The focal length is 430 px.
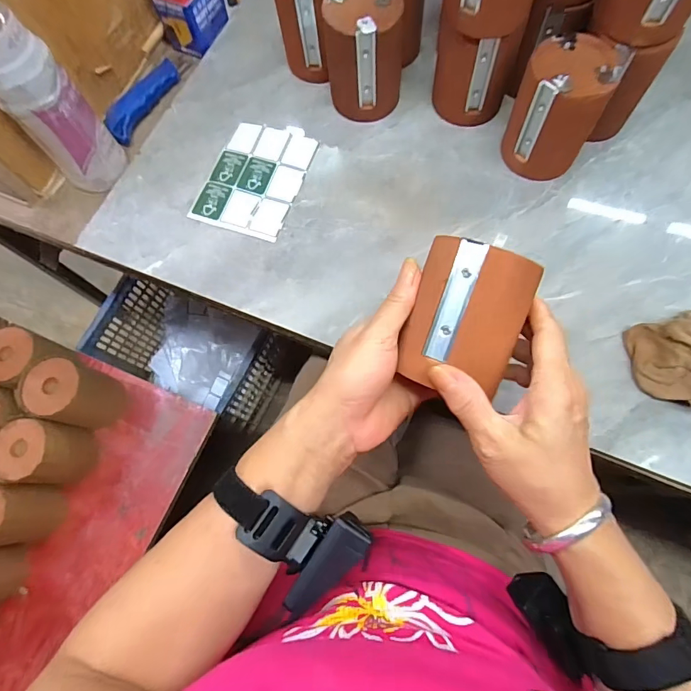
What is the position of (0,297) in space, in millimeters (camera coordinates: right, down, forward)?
(-997, -138, 1301)

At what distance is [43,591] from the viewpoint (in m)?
0.618

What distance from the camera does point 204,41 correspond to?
0.558 meters

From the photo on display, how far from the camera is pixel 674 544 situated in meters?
0.938

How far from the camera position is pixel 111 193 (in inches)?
19.57

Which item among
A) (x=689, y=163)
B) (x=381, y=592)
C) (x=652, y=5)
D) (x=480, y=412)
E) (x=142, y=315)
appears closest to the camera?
(x=480, y=412)

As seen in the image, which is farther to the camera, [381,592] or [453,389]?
[381,592]

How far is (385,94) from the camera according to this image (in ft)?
1.578

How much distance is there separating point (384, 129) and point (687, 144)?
1.092 feet

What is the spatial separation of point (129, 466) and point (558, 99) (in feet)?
2.293

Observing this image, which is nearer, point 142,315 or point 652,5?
point 652,5

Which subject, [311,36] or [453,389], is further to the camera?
[311,36]

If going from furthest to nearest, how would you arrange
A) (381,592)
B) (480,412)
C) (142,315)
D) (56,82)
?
(142,315)
(56,82)
(381,592)
(480,412)

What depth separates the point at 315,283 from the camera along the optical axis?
445 millimetres

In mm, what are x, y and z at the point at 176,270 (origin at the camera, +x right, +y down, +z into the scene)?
(-174, -77, 459)

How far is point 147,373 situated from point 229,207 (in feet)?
2.633

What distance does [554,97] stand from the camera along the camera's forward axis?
37.9cm

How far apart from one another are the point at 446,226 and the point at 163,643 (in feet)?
1.381

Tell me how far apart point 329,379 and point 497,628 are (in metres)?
0.223

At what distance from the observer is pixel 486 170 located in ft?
1.549

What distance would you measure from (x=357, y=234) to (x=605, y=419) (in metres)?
0.296

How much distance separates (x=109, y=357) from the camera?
3.300 ft

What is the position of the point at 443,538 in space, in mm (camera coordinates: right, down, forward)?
(97, 192, 422)
